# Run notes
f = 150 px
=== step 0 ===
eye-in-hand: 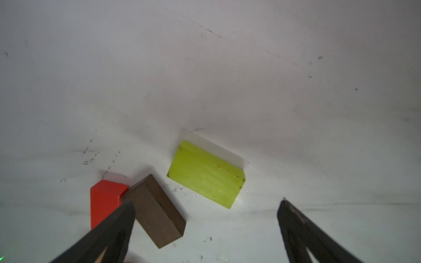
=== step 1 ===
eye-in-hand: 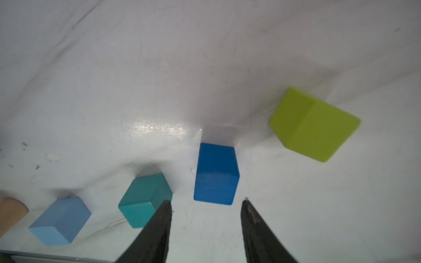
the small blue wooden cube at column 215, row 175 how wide 1.1 in or so.
